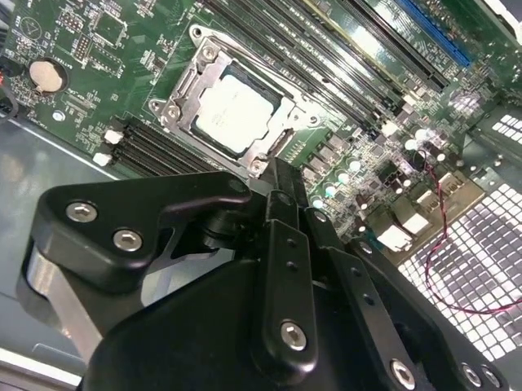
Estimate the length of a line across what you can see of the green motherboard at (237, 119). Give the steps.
Real size ≈ 32.4 cm
Edge pixels: (28, 119), (481, 119)
Size in the image = 481 − 28 = 453 px
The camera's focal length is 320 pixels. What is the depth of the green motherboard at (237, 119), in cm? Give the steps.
Distance from the camera = focal length × real size / size in the image = 320 × 32.4 / 453 = 22.9 cm
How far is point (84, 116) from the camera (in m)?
0.228
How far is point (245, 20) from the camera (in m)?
0.195
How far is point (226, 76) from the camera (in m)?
0.206
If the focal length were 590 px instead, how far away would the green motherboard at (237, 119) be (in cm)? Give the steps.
Distance from the camera = focal length × real size / size in the image = 590 × 32.4 / 453 = 42.2 cm
